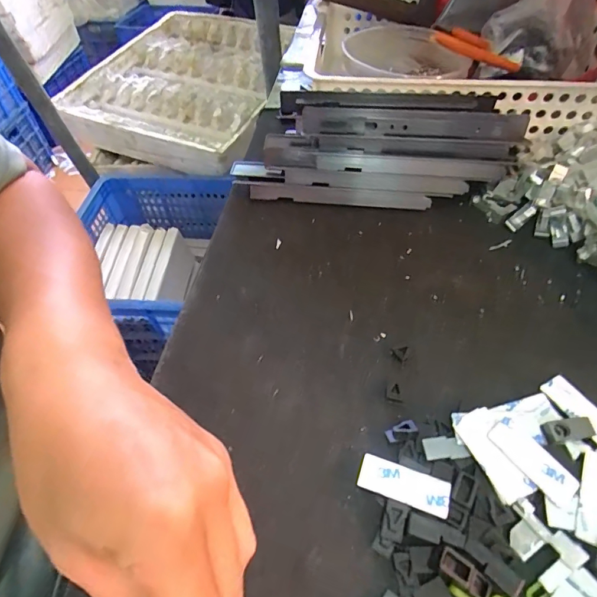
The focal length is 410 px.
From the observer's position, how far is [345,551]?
23.2 centimetres

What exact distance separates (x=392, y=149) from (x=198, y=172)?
548mm

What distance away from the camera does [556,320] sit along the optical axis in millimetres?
322

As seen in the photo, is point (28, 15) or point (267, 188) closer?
point (267, 188)

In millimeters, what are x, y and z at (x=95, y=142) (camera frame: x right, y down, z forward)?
(-461, -356, 919)

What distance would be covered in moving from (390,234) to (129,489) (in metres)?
0.299

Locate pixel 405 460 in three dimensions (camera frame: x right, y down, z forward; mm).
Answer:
(66, 99, 254)

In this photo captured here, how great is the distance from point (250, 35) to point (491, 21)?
0.752m

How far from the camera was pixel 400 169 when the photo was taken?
389 millimetres

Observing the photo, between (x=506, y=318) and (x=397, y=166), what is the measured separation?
17.0cm

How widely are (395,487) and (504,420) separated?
3.16 inches

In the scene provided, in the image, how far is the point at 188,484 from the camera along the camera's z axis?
0.545 ft

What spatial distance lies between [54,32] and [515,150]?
179.4 cm

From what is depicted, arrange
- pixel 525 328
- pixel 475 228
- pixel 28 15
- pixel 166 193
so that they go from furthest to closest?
1. pixel 28 15
2. pixel 166 193
3. pixel 475 228
4. pixel 525 328

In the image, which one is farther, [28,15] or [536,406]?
[28,15]

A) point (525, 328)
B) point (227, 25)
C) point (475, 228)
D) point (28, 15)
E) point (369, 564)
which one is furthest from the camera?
point (28, 15)

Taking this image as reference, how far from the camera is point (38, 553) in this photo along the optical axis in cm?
28.2

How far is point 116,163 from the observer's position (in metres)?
0.932

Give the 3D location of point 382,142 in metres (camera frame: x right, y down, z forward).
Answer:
(0.080, -0.150, 0.387)

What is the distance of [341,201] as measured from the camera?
39.9 centimetres

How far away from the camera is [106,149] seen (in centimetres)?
91.6

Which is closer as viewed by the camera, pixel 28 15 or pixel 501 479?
pixel 501 479

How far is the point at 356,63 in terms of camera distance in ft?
1.426
